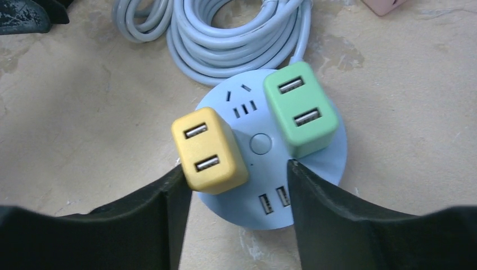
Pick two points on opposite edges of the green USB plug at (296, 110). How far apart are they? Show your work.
Actual size ~ 2.6 cm
Endpoints: (276, 119), (327, 97)
Apparent size = sqrt((327 - 276)**2 + (119 - 97)**2) = 56 px
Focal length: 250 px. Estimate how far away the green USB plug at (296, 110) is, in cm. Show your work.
Depth = focal length * actual size / apparent size = 250 * 2.6 / 56 = 11.6 cm
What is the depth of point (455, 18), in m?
0.18
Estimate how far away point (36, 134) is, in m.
0.23
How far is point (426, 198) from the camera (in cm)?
16.1
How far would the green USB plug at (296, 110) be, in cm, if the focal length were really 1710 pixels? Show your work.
Depth = focal length * actual size / apparent size = 1710 * 2.6 / 56 = 79.4 cm
